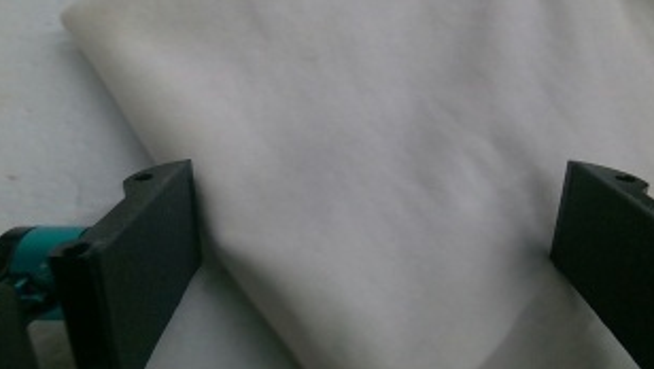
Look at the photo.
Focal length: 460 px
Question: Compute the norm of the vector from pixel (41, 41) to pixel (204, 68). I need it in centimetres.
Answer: about 4.8 cm

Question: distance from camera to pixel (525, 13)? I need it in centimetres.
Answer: about 16.9 cm

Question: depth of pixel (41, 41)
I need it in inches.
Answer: about 4.7 in

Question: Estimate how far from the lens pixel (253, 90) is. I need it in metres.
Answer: about 0.110 m

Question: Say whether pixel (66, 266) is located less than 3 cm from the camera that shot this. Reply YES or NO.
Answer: NO

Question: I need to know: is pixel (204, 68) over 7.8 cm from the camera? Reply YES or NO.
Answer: YES

